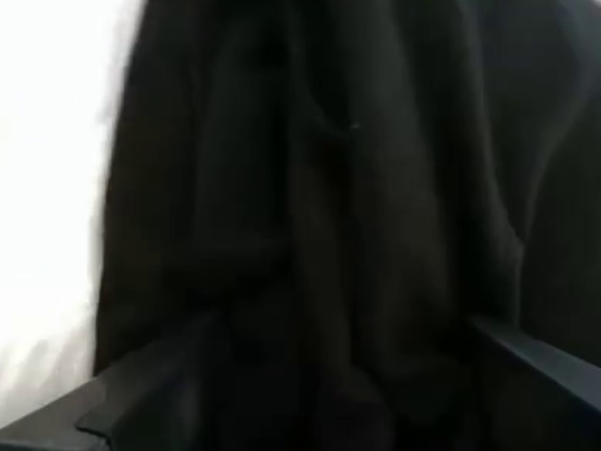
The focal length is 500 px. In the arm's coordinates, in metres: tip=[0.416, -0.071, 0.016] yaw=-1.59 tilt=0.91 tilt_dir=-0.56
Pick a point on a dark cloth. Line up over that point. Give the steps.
Dark cloth: at (411, 233)
Spot straight below the gripper: (335, 339)
Error right in the picture ≈ 0.002 m
Error up in the picture ≈ 0.017 m
Picture right, in the arm's axes = (cos(yaw), sin(yaw)) = (cos(-1.59), sin(-1.59)) = (-0.019, -1.000)
Picture up, in the arm's axes = (-sin(yaw), cos(yaw)) = (1.000, -0.019)
Move = error right · picture right + error up · picture up = 0.002 · (-0.019, -1.000) + 0.017 · (1.000, -0.019) = (0.017, -0.002) m
Goal = tip + move = (0.416, -0.071) + (0.017, -0.002) = (0.433, -0.073) m
Distance to move = √(0.017² + (-0.002)²) = 0.017 m
Lined up already (within 0.02 m)? 0.017 < 0.02, so yes
